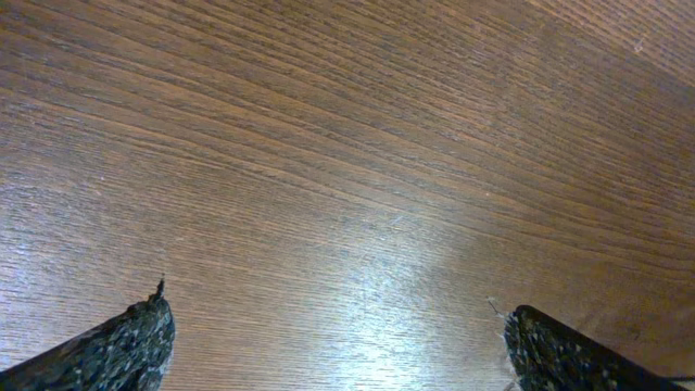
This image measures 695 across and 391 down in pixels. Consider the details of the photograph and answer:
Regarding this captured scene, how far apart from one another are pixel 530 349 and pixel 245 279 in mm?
124

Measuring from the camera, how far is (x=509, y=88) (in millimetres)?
162

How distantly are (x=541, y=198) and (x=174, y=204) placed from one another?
182mm

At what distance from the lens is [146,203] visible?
0.14 m

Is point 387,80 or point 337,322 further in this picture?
point 337,322

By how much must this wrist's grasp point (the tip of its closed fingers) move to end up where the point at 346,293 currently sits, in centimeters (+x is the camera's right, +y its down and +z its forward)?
(0.0, 1.7, 8.9)

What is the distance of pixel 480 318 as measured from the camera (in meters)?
0.21

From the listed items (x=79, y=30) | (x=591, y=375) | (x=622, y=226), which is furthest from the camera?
(x=622, y=226)

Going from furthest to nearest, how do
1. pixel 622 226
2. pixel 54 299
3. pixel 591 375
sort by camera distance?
pixel 622 226, pixel 54 299, pixel 591 375

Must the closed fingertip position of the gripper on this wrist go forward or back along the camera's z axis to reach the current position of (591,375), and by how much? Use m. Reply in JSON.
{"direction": "back", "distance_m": 0.029}

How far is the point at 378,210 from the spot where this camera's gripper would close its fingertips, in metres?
0.08

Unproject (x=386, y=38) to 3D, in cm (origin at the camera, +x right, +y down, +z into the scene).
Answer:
(1.5, -6.4, 14.2)

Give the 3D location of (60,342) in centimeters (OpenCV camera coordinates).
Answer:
(-13.1, 6.6, 15.9)

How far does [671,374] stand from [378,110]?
0.34m

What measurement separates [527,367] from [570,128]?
0.450ft

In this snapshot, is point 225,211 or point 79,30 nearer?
point 79,30

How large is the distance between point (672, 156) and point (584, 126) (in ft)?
0.23

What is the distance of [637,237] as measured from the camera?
21.7cm

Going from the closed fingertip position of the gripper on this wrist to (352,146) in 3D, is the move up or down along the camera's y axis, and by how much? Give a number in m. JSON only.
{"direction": "up", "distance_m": 0.056}

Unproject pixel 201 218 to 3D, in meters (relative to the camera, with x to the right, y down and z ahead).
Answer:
(-0.064, 0.010, 0.153)

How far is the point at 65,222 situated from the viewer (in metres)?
0.14

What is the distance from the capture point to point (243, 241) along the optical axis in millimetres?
161

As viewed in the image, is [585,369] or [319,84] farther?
[319,84]

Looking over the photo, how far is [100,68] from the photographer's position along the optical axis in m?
0.12

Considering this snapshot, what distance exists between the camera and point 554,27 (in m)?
0.16

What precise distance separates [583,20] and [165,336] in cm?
20.4

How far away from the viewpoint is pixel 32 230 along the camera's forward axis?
0.456 ft
